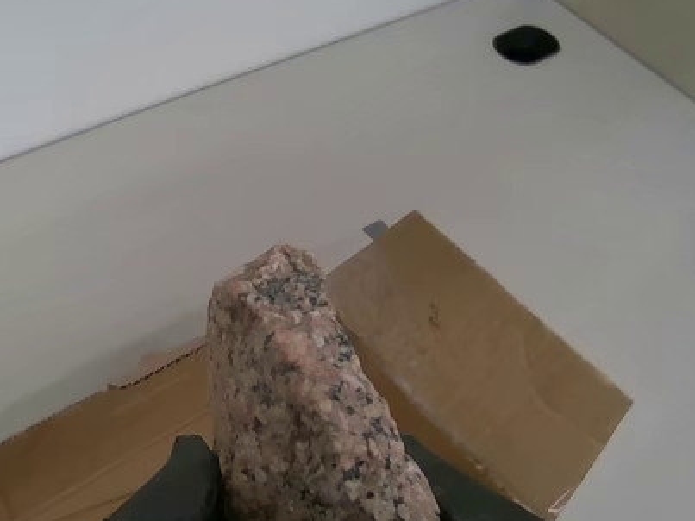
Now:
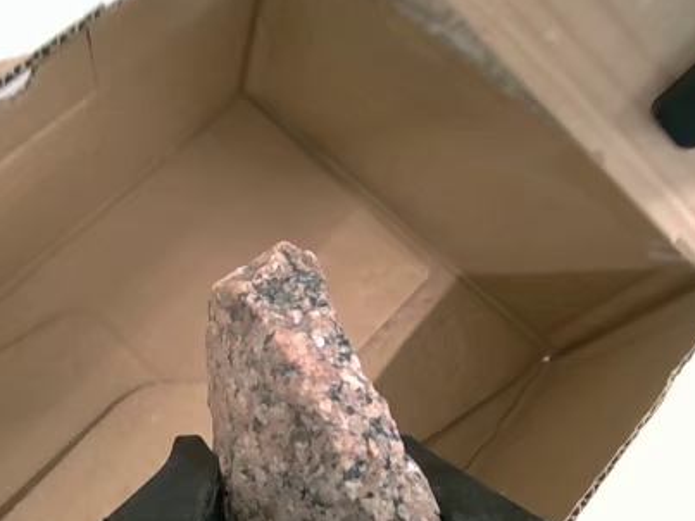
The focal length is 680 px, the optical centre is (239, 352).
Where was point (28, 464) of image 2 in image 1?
out of view
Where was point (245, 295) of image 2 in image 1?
moved
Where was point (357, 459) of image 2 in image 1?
moved
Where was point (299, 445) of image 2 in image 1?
moved
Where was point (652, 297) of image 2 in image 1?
out of view
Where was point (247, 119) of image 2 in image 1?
hidden
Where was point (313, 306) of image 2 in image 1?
moved
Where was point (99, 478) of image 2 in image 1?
out of view
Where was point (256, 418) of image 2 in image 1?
moved
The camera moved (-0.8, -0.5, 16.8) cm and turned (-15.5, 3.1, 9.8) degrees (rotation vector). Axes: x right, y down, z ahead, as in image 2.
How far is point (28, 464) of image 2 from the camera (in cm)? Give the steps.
In image 1: out of view, so can't triangulate
Depth ≈ 26.3 cm
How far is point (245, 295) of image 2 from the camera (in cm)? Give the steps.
In image 1: it moved, so can't triangulate
Depth ≈ 9.2 cm
